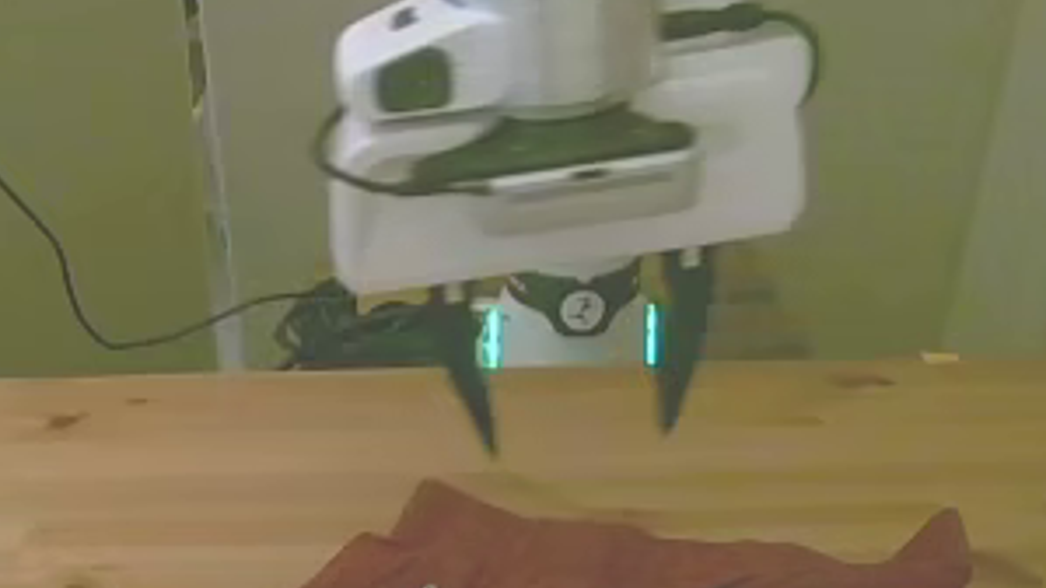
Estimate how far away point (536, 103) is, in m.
0.535
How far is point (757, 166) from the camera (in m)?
0.565
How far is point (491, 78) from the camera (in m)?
0.520
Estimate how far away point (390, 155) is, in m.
0.556
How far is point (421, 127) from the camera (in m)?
0.541
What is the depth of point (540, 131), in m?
0.541
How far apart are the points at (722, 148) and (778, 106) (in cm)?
2.6
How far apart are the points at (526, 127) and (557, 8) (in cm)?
5.3
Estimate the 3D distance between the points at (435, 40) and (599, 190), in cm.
9.8
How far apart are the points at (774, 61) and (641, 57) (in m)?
0.059
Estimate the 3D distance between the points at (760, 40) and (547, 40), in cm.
10.1
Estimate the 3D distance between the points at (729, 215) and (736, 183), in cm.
1.4
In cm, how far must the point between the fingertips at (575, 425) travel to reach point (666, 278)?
8.7
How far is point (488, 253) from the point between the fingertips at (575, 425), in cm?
10.9
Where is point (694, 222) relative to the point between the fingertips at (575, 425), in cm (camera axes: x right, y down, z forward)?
3.9, -8.2, -7.3
